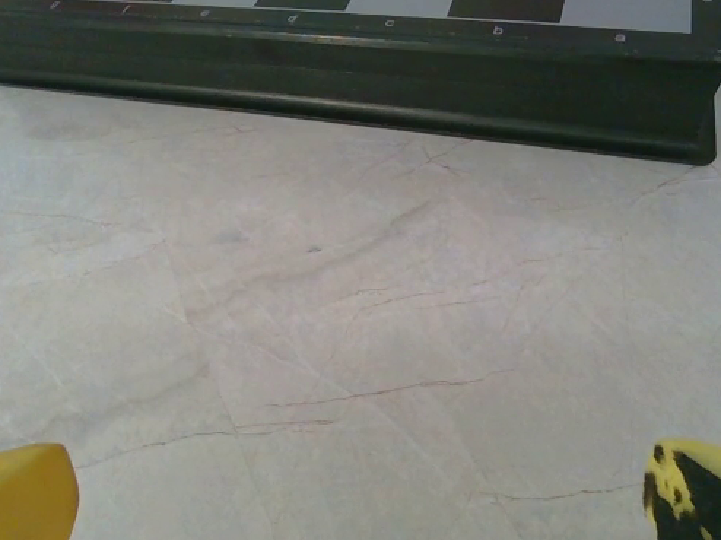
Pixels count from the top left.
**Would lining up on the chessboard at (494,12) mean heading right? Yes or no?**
yes

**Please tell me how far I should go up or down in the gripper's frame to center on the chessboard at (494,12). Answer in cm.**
Move the gripper 6.0 cm up.

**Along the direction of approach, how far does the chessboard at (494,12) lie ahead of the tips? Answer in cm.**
The chessboard at (494,12): 15.6 cm.

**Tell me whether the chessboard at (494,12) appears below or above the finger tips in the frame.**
The chessboard at (494,12) appears above the finger tips in the frame.

